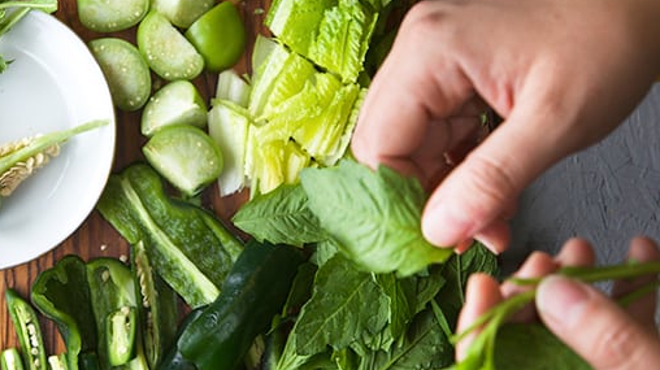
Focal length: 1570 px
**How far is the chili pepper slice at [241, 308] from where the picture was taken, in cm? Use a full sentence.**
The range from the camera to the chili pepper slice at [241, 308] is 75 cm.

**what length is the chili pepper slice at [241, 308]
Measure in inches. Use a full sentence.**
The overall length of the chili pepper slice at [241, 308] works out to 3 in.

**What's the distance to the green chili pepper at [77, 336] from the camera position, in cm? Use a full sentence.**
The distance between the lens and the green chili pepper at [77, 336] is 76 cm.

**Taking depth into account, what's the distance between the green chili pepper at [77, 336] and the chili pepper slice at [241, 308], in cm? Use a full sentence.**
The distance of the green chili pepper at [77, 336] from the chili pepper slice at [241, 308] is about 8 cm.

